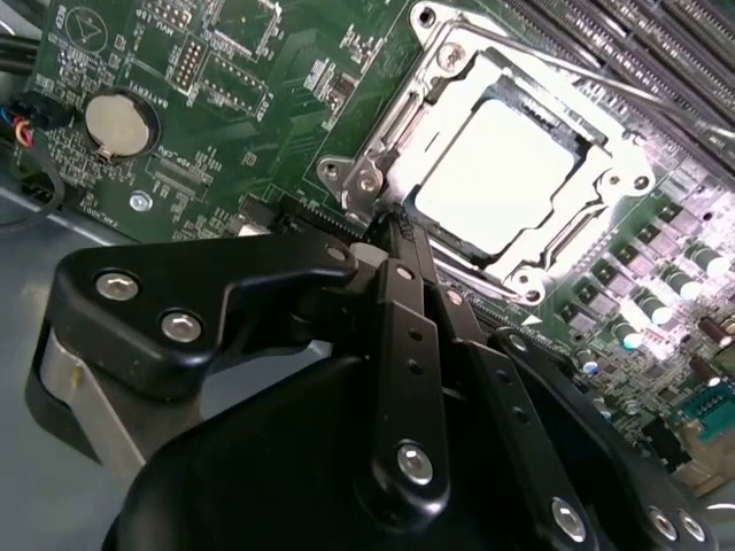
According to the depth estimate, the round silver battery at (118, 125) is 14.6 cm from the camera.
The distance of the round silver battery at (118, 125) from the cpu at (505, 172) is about 12.7 cm.
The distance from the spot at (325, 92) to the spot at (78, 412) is 11.4 cm.
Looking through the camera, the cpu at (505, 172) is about 15.1 cm away.
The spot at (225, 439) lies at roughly 6.4 cm from the camera.
